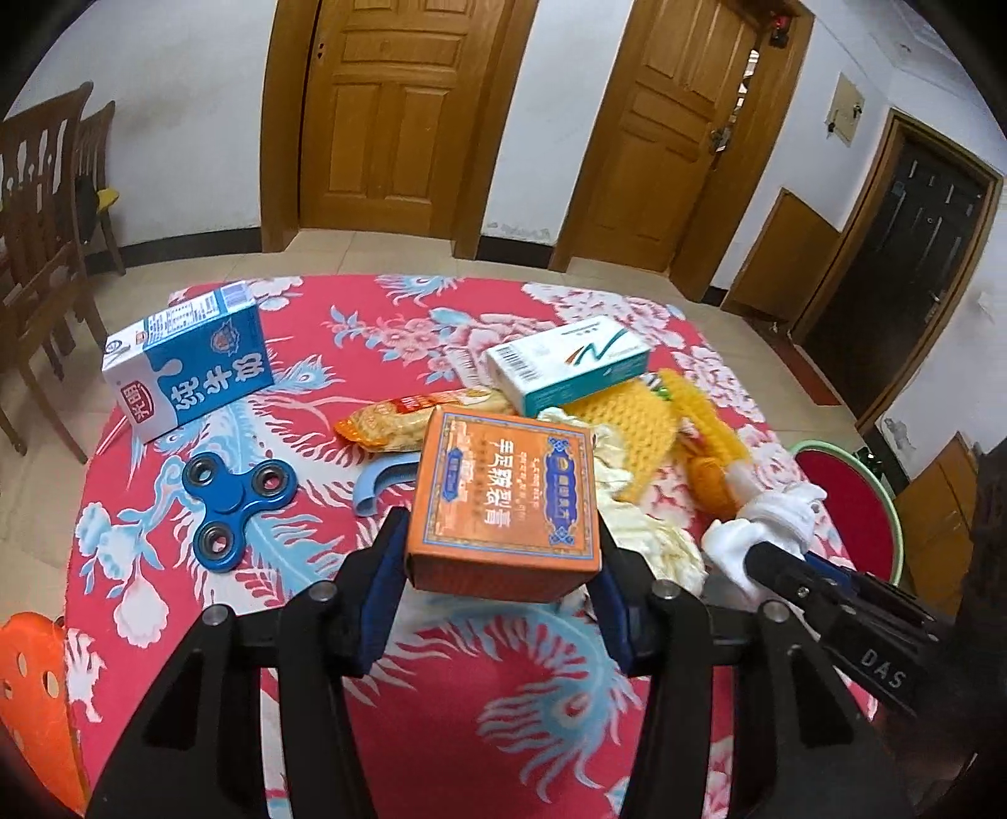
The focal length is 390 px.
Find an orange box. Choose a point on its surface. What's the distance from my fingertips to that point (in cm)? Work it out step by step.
Where the fingertips would meet: at (498, 518), depth ≈ 13.1 cm
Orange box: at (505, 516), depth ≈ 9.6 cm
Forward = object depth - fingertip depth = 9.6 - 13.1 = -3.5 cm
Right of the fingertips ≈ 0.2 cm
Down from the fingertips ≈ -1.0 cm
Distance = √(forward² + right² + down²) = √((-3.5)² + 0.2² + (-1.0)²) = 3.6 cm
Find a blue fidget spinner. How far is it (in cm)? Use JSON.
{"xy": [267, 487], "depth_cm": 17.9}
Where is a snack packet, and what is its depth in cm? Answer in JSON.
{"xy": [393, 424], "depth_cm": 19.0}
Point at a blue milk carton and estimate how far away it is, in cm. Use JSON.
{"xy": [183, 362], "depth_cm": 16.7}
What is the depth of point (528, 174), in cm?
138.0
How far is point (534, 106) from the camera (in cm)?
114.9
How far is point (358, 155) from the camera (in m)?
1.383
